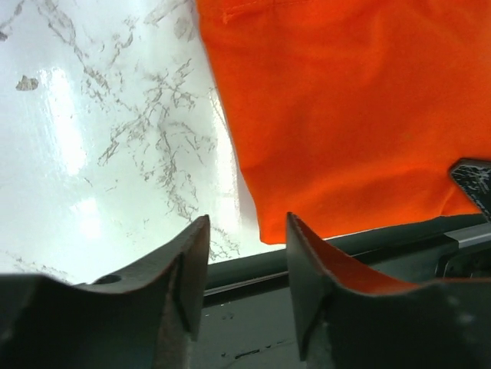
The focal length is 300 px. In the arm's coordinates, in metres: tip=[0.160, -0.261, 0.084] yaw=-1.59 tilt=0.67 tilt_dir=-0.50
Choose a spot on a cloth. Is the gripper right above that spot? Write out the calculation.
Cloth: pixel (355, 100)
Spot straight below the gripper: (211, 182)
Offset right in the picture: about 0.085 m
Offset up in the picture: about 0.058 m
Picture right, in the arm's axes = (cos(yaw), sin(yaw)) = (cos(-1.59), sin(-1.59)) = (-0.019, -1.000)
Picture up, in the arm's axes = (-sin(yaw), cos(yaw)) = (1.000, -0.019)
Move = offset right * picture right + offset up * picture up = 0.085 * (-0.019, -1.000) + 0.058 * (1.000, -0.019) = (0.056, -0.086) m
Goal = tip + move = (0.160, -0.261) + (0.056, -0.086) = (0.216, -0.347) m
Distance to move = sqrt(0.056^2 + (-0.086)^2) = 0.103 m
Lined up (within 0.02 m)? 0.103 >= 0.02, so no
